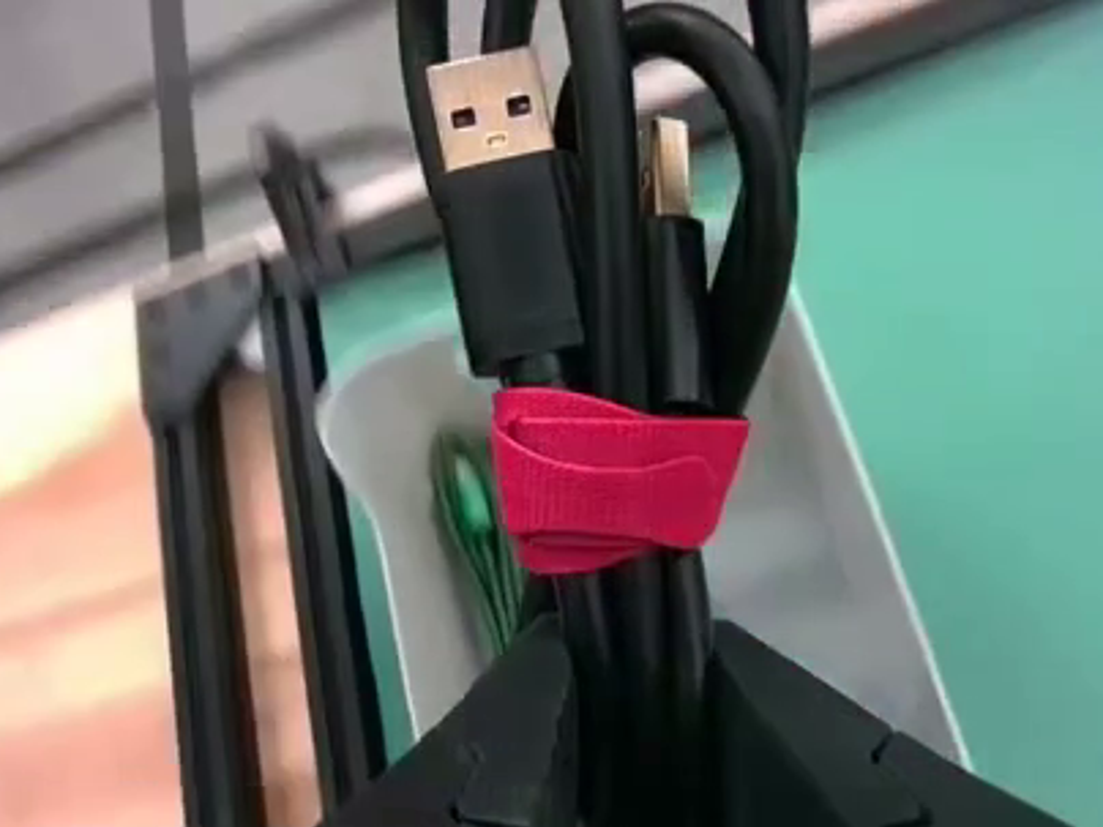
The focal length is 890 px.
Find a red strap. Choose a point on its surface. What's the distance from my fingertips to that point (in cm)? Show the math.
Where the fingertips would meet: pixel (641, 654), depth ≈ 11.0 cm
Red strap: pixel (615, 476), depth ≈ 8.8 cm
Forward = object depth - fingertip depth = 8.8 - 11.0 = -2.2 cm
Right of the fingertips ≈ -0.4 cm
Down from the fingertips ≈ -2.1 cm
Straight-line distance = sqrt(forward^2 + right^2 + down^2) = sqrt((-2.2)^2 + (-0.4)^2 + (-2.1)^2) = 3.1 cm
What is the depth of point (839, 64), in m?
0.322
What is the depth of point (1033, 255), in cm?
29.8
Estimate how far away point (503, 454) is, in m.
0.089
